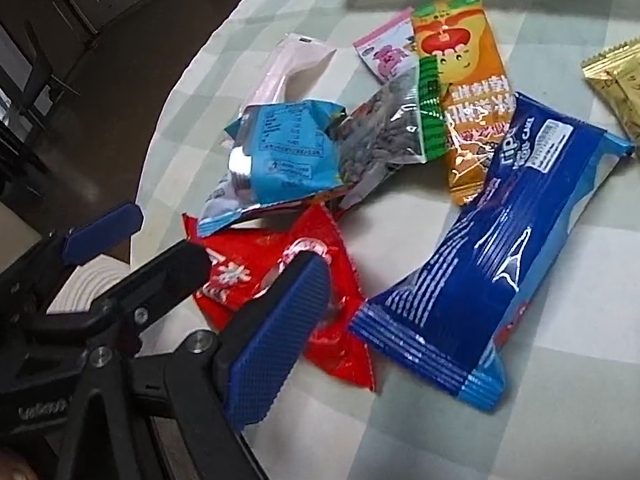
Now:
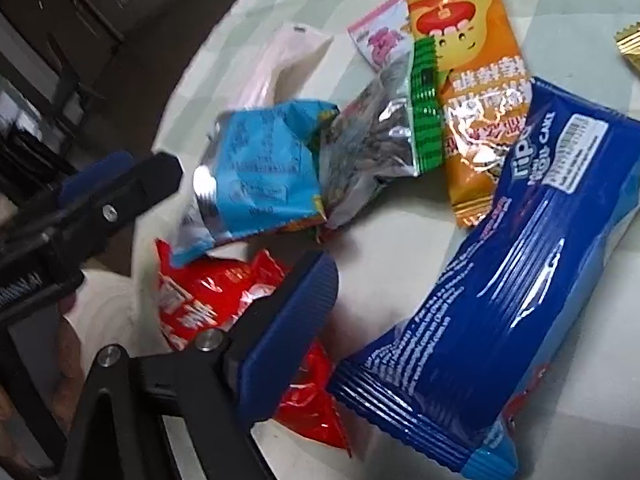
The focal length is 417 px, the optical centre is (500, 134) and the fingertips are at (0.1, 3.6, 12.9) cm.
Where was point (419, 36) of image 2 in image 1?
[423, 54]
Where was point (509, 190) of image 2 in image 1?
[498, 173]
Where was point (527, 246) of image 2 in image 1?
[510, 215]
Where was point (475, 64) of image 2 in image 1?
[470, 80]
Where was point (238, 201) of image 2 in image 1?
[272, 175]
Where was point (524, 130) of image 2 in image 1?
[509, 131]
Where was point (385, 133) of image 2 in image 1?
[398, 129]
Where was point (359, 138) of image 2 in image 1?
[372, 134]
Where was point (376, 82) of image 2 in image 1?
[385, 90]
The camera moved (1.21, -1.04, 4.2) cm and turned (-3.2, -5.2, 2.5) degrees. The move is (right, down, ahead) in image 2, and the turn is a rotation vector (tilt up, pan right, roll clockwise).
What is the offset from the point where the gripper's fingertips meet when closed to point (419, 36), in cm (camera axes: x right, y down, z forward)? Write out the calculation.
Same point in image 1: (423, 54)
Lens distortion: small
Corrected for the turn = (423, 54) rotated by (3.2, 5.2, -2.5) degrees = (457, 33)
Parallax in x = 457 - 419 = 38 px
Pixels from centre = 457 - 500 = -43 px
Depth = (focal length * move right - pixels from centre * move ahead) / parallax = (417 * 1.21 - (-43) * 4.2) / 38 = (504.57 - (-180.6)) / 38 = 685.17 / 38 = 18.0 cm
Right of the camera: about -3.6 cm
Down from the camera: about -4.4 cm
Offset = (right, down, depth) - fingertips = (-3.6, -4.4, 18.0) - (0.1, 3.6, 12.9) = (-3.7, -8.0, 5.1) cm
Would closing now pinch that exact spot? no
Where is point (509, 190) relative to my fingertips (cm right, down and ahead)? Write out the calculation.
Same point in image 1: (498, 173)
Lens distortion: small
Corrected for the turn = (498, 173) rotated by (3.2, 5.2, -2.5) degrees = (537, 149)
Parallax in y = 149 - 190 = -41 px
Pixels from centre = 149 - 134 = 15 px
Depth = (focal length * move down - pixels from centre * move ahead) / parallax = (417 * (-1.04) - 15 * 4.2) / (-41) = (-433.68 - 63) / (-41) = -496.68 / (-41) = 12.1 cm
Right of the camera = (x - centre x) * depth / focal length = (509 - 500) * 12.1 / 417 = 0.3 cm
Down from the camera = (y - centre y) * depth / focal length = (190 - 134) * 12.1 / 417 = 1.6 cm
Offset = (right, down, depth) - fingertips = (0.3, 1.6, 12.1) - (0.1, 3.6, 12.9) = (0.2, -2.0, -0.8) cm
Would closing now pinch that exact spot? no
